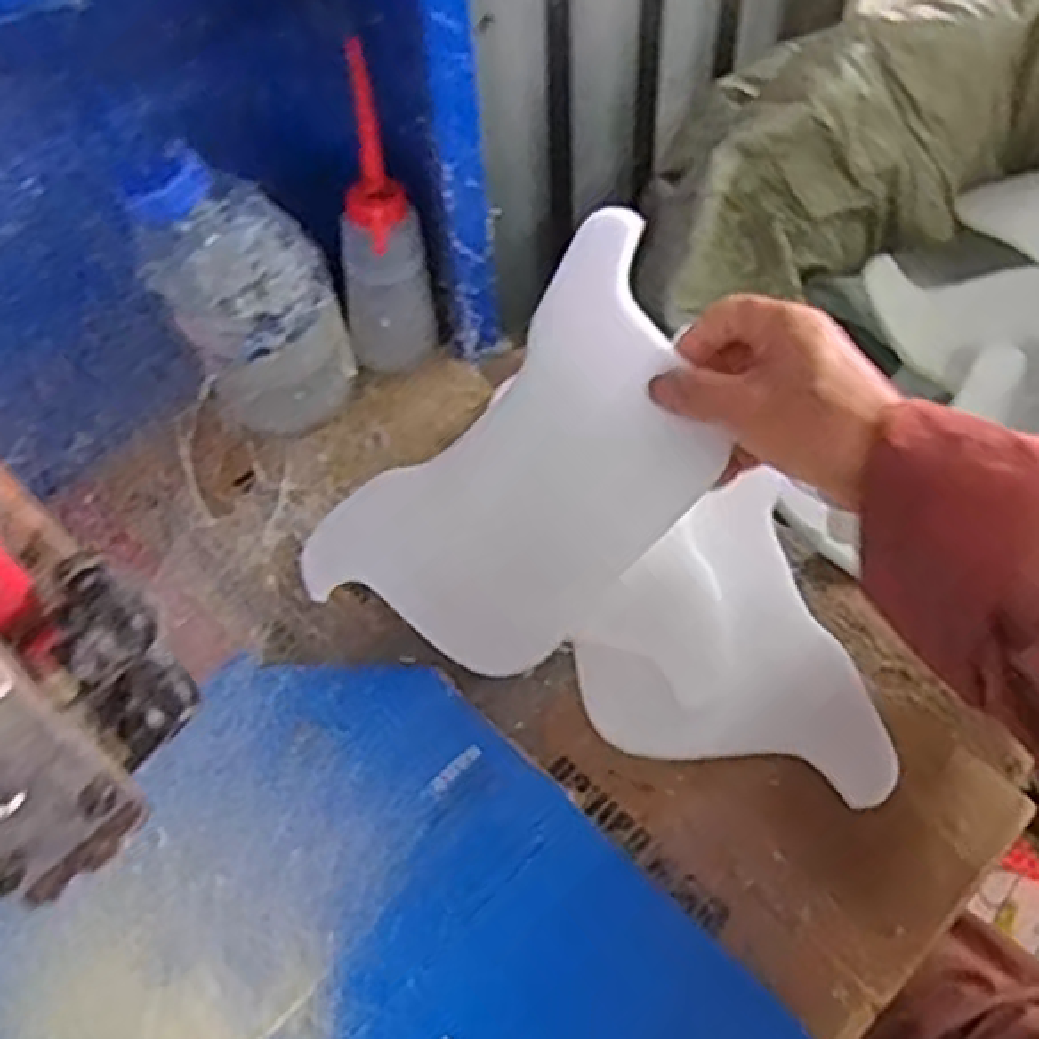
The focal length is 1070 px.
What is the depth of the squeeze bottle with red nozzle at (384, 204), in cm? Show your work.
Opposite edges: (348, 37), (401, 372)
Physical size: about 18.5 cm
Apparent size = sqrt((401 - 348)^2 + (372 - 37)^2) = 339 px
Distance = focal length * physical size / apparent size = 1070 * 18.5 / 339 = 58.4 cm
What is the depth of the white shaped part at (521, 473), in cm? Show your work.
Opposite edges: (642, 223), (310, 598)
Physical size: about 25.1 cm
Apparent size = sqrt((642 - 310)^2 + (598 - 223)^2) = 501 px
Distance = focal length * physical size / apparent size = 1070 * 25.1 / 501 = 53.6 cm
